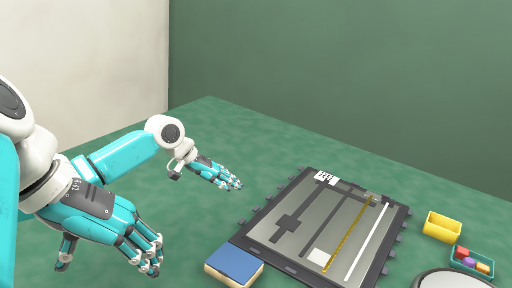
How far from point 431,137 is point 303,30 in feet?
2.955

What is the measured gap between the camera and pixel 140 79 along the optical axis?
2588 millimetres

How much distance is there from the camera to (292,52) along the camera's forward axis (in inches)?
87.21

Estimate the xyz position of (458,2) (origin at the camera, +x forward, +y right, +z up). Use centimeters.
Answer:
(170.1, 91.1, 63.7)

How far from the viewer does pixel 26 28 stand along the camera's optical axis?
1.839 metres

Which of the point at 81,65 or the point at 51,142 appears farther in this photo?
the point at 81,65

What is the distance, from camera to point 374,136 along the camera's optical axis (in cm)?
212.6

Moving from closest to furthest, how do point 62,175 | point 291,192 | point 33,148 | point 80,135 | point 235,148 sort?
point 33,148
point 62,175
point 291,192
point 235,148
point 80,135

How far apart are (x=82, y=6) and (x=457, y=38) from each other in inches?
75.32

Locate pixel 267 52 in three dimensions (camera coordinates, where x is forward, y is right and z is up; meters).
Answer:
(2.303, 0.070, 0.557)

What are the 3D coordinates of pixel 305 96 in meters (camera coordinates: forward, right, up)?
(2.269, 0.297, 0.285)

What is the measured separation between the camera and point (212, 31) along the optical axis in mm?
2464

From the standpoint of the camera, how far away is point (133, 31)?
239.8 centimetres

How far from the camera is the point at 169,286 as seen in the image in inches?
29.08

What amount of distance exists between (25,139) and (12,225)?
0.077m

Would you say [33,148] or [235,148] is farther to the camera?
[235,148]

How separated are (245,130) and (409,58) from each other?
40.12 inches

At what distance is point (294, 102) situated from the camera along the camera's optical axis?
7.620ft

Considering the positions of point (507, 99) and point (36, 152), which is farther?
point (507, 99)

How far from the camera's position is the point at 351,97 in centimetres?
211.9

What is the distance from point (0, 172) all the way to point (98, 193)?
3.76 inches

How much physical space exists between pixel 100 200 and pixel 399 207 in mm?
923

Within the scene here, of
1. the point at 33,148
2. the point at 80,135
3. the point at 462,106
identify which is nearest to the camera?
the point at 33,148
